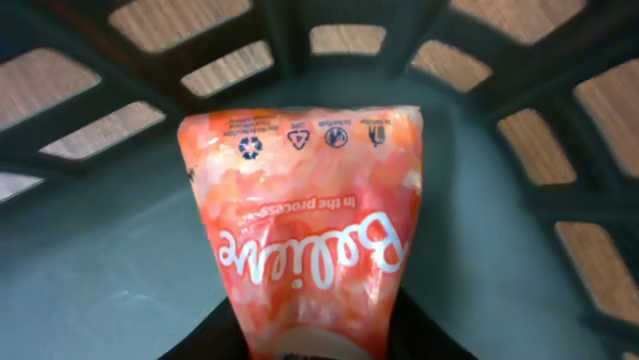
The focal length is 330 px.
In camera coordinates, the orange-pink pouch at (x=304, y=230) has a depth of 6.7 centimeters.
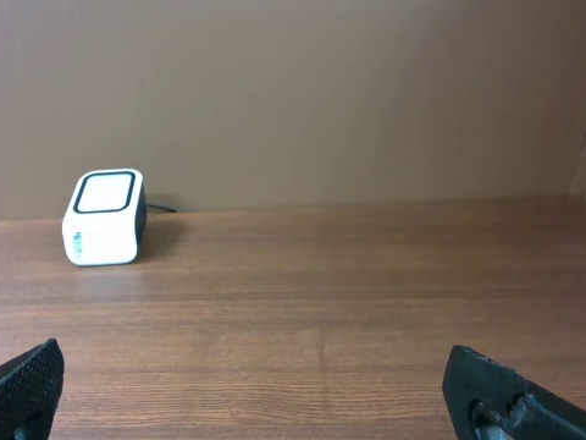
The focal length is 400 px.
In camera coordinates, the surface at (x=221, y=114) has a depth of 56.6 centimeters.
